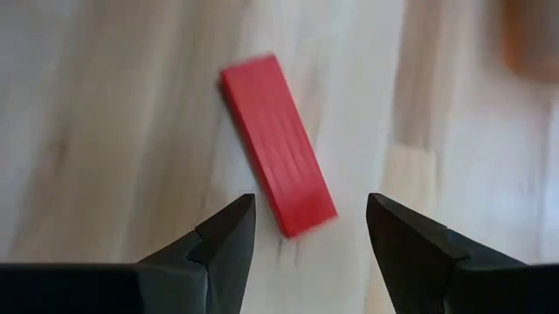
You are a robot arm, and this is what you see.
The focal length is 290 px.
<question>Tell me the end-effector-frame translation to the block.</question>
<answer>To get to the block: 0.013 m to the left, 0.013 m up and 0.039 m forward.</answer>
